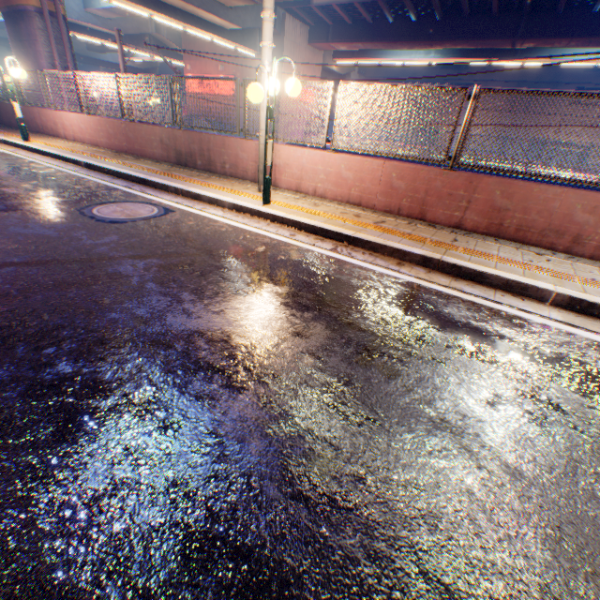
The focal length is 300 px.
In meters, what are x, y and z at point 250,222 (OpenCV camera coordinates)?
(-0.92, -1.44, 5.60)

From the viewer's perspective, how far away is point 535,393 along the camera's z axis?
2389 mm

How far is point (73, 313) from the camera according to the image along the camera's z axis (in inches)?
105

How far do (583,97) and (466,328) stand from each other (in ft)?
13.4

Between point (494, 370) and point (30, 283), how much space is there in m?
4.48

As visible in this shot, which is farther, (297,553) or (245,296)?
(245,296)

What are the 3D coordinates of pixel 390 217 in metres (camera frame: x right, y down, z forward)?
(1.86, -1.69, 6.18)

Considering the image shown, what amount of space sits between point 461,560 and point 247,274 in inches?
123

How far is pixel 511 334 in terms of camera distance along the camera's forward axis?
10.3 ft

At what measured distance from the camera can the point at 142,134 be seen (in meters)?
9.58

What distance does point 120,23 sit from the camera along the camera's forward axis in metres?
26.5

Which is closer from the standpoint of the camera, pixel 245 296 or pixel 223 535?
pixel 223 535

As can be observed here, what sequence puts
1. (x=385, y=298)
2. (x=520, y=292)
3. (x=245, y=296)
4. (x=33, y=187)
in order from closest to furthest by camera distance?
(x=245, y=296)
(x=385, y=298)
(x=520, y=292)
(x=33, y=187)

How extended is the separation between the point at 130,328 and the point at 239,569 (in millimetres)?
1982

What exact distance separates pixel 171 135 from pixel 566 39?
82.7 ft

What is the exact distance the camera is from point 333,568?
1.30 metres

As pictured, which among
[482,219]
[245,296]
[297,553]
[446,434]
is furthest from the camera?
[482,219]

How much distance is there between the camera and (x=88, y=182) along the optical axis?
7.16 meters

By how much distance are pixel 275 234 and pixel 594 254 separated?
5.22m

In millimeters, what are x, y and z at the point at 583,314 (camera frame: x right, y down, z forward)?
(3438, 176, 3637)

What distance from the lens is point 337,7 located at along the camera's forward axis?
72.7 feet

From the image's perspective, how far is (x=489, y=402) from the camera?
2248 mm

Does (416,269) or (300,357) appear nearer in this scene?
(300,357)
